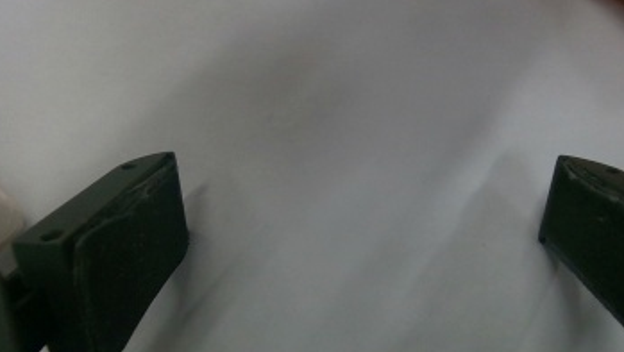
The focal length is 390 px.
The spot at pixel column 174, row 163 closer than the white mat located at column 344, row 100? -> yep
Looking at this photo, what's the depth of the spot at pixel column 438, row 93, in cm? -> approximately 11.5 cm
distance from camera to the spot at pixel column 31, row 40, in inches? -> approximately 5.0 in
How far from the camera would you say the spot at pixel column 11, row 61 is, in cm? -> approximately 12.4 cm
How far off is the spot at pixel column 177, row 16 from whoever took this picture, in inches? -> approximately 5.1 in
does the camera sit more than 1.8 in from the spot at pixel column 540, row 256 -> yep
